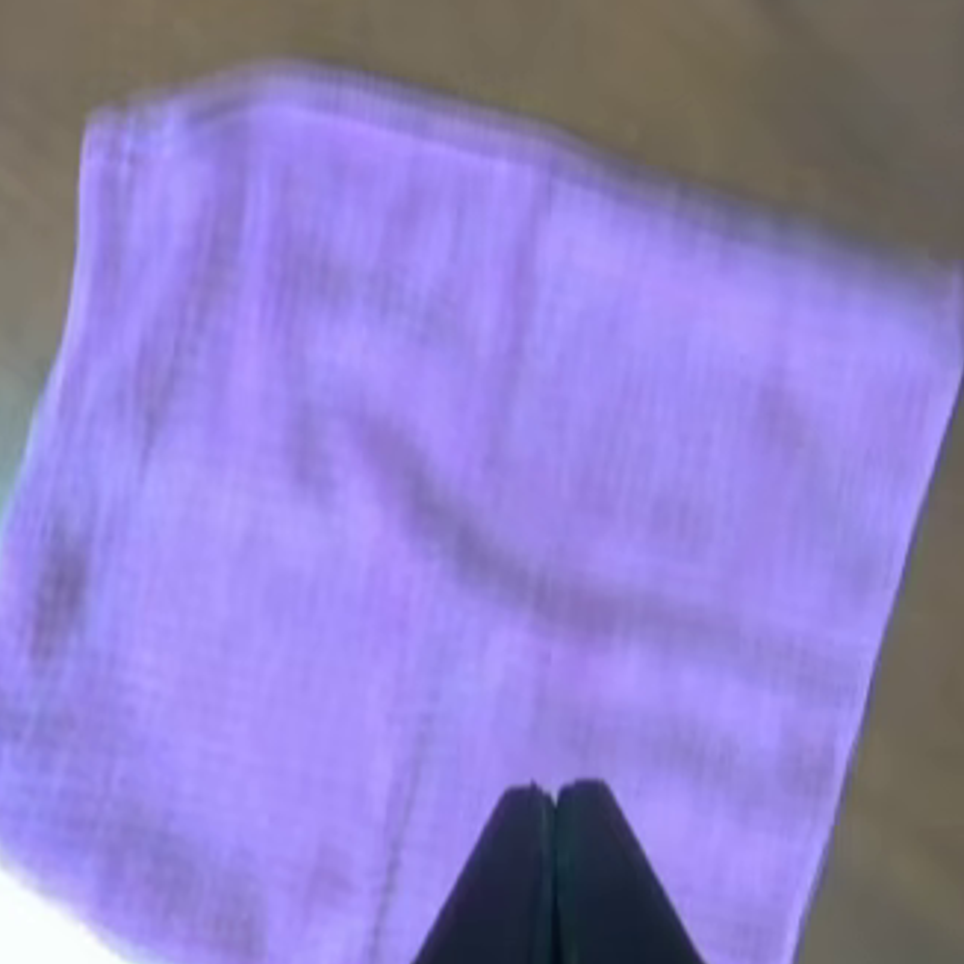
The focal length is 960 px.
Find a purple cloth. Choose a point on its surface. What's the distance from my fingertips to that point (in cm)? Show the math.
Where the fingertips would meet: at (540, 854), depth ≈ 9.5 cm
Purple cloth: at (476, 473), depth ≈ 31.3 cm
Ahead = object depth - fingertip depth = 31.3 - 9.5 = 21.8 cm
Right of the fingertips ≈ -2.1 cm
Down from the fingertips ≈ -4.5 cm
Straight-line distance = √(ahead² + right² + down²) = √(21.8² + (-2.1)² + (-4.5)²) = 22.4 cm
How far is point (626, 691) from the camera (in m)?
0.316
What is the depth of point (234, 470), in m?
0.316
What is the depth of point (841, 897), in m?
0.320
